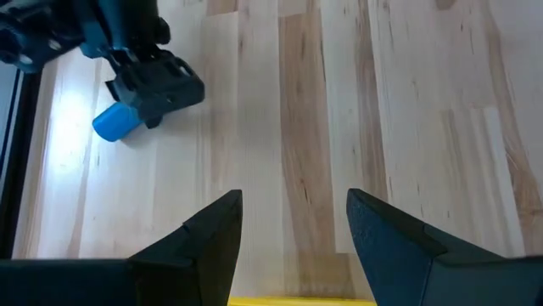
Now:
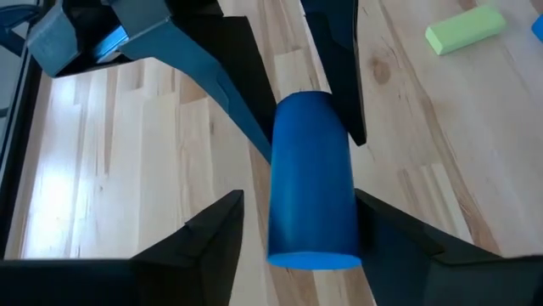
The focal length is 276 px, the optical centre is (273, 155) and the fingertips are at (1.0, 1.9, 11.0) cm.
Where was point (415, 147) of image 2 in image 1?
[468, 88]
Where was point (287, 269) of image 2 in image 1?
[305, 197]
